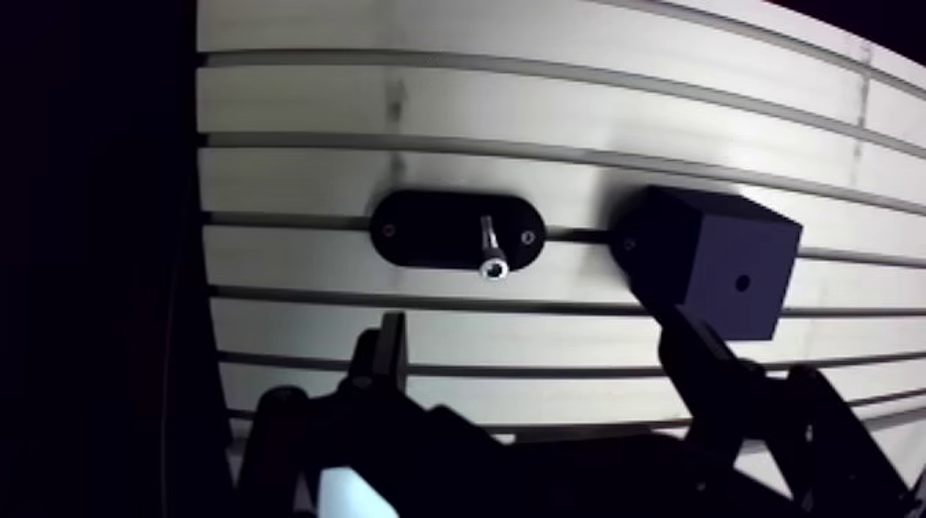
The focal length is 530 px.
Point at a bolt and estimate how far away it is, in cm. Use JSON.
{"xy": [489, 251], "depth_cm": 27.5}
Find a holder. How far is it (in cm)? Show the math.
Position in the image: (426, 228)
Opposite edges: (368, 226), (546, 240)
Size in the image = sqrt((546 - 368)^2 + (240 - 226)^2) = 179 px
Actual size: about 10.7 cm
Distance = focal length * actual size / size in the image = 530 * 10.7 / 179 = 31.7 cm
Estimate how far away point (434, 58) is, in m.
0.291
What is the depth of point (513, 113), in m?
0.298
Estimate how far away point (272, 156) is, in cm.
30.1
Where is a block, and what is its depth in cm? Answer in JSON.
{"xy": [708, 259], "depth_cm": 25.8}
